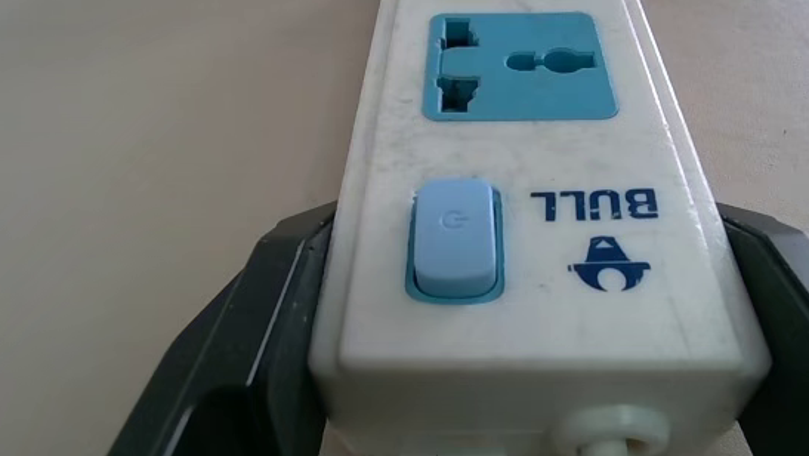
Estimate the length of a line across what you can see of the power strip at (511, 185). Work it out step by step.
Real size ≈ 5.9 cm
Opposite edges: (330, 253), (682, 122)
Size in pixels = sqrt((682 - 330)^2 + (253 - 122)^2) = 376 px
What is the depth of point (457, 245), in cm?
7.4
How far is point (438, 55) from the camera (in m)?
0.109
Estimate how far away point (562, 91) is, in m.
0.100
